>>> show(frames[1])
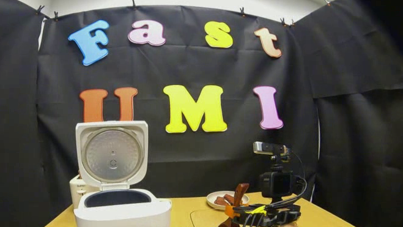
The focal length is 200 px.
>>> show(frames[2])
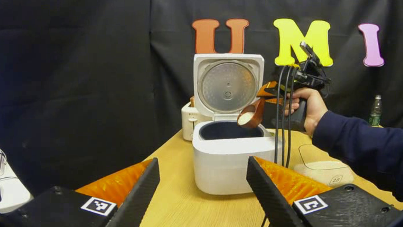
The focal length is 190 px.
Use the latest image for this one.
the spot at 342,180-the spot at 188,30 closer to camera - the spot at 342,180
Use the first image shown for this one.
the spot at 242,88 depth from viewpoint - 110.1 cm
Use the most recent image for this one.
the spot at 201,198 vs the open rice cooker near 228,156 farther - the spot at 201,198
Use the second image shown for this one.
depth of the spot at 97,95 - 78.4 cm
